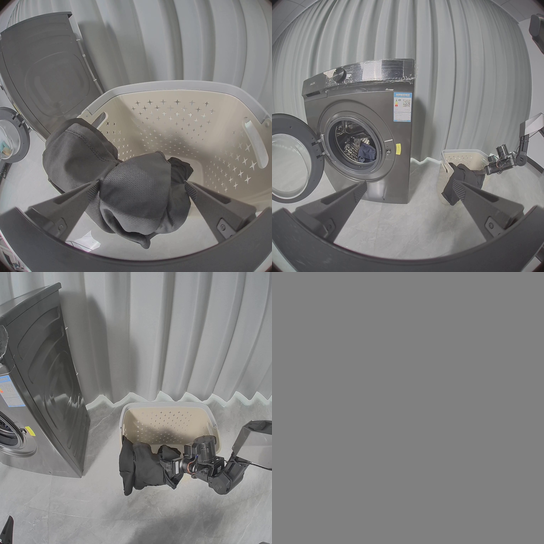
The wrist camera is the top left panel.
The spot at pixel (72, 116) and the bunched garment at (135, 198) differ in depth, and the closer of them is the bunched garment at (135, 198).
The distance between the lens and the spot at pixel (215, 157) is 25 centimeters.
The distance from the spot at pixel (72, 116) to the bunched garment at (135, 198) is 45 centimeters.
